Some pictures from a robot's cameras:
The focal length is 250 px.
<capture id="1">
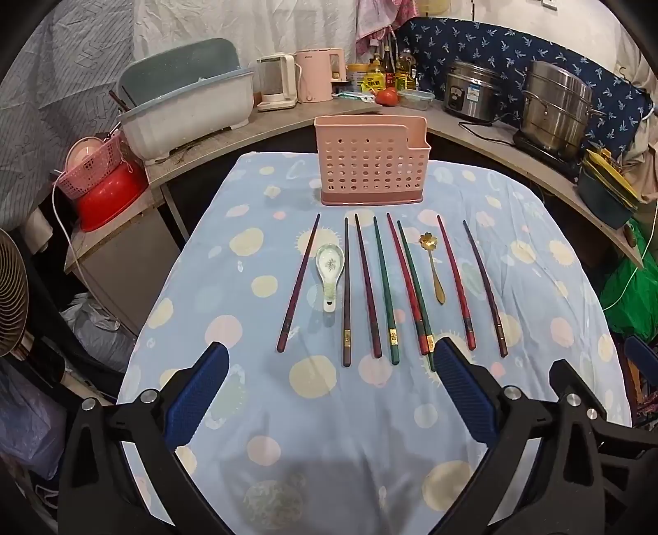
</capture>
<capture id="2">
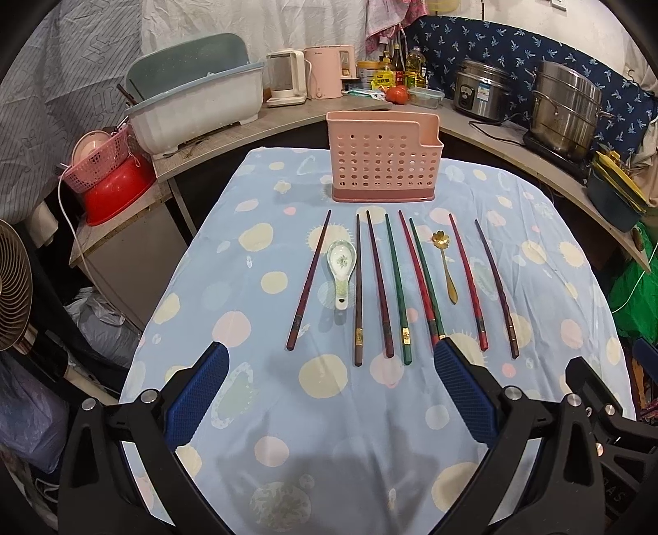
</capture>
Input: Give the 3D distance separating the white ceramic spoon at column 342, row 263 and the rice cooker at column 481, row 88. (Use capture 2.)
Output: 969 mm.
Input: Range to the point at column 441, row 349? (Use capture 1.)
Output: 96 mm.
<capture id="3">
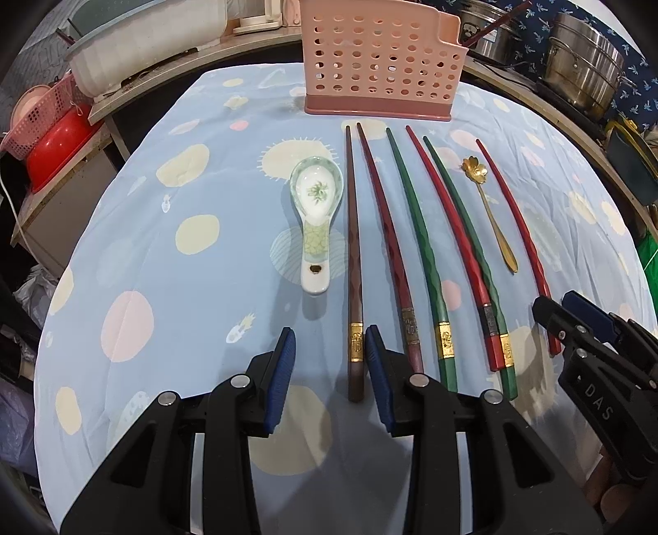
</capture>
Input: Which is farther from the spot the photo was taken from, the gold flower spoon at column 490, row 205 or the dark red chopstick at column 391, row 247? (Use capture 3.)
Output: The gold flower spoon.
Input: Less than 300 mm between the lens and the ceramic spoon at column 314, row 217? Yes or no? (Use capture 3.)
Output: Yes.
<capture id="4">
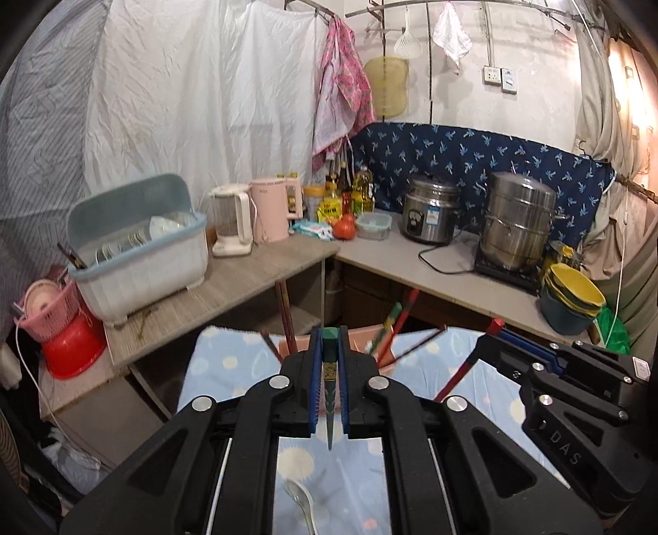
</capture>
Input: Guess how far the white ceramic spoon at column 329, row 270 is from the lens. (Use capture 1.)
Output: 328 mm.
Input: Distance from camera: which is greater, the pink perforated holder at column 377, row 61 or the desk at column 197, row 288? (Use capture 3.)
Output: The pink perforated holder.
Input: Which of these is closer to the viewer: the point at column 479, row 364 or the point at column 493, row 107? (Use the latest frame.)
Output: The point at column 479, row 364.
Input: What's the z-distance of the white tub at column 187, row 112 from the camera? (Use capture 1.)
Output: 490 mm.
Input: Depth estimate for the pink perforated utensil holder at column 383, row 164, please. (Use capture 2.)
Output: 369 mm.
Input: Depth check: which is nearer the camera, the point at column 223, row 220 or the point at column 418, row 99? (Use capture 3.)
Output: The point at column 223, row 220.
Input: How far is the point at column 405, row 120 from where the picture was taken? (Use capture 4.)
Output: 1186 mm.
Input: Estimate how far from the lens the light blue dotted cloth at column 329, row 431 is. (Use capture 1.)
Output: 194 mm.
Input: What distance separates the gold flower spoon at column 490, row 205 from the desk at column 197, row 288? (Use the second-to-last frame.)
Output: 226 mm.
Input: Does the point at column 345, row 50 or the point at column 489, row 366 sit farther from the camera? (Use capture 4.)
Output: The point at column 345, row 50.
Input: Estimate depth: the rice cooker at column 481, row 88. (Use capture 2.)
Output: 671 mm.
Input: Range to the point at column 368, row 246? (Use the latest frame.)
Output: 987 mm.
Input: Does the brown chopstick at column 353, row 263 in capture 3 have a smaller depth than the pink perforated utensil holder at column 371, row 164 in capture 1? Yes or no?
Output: Yes.
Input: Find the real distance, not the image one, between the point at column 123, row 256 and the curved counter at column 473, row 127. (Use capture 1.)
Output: 1234 mm.
